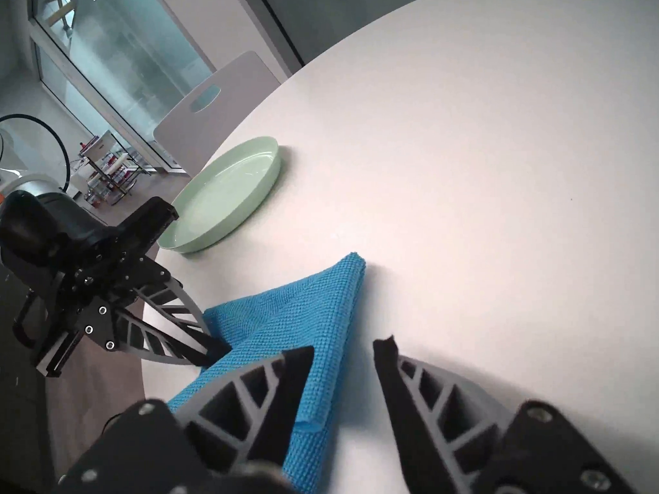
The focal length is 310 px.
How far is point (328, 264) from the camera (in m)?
0.222
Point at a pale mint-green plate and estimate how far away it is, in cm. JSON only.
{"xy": [220, 197], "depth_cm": 38.8}
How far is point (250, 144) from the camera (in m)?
0.411
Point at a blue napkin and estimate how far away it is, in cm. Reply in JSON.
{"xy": [309, 311], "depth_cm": 17.6}
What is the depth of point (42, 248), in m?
0.162
